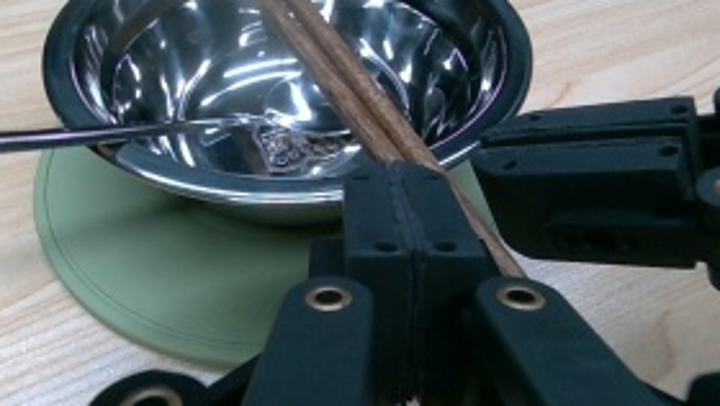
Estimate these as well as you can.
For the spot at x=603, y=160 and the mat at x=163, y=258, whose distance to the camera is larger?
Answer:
the mat at x=163, y=258
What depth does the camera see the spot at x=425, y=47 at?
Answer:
0.194 m
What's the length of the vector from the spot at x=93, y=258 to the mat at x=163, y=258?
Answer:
0.020 m
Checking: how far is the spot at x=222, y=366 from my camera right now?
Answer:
0.146 m
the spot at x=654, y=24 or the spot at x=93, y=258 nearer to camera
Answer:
the spot at x=93, y=258
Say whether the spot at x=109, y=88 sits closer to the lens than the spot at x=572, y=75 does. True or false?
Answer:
true
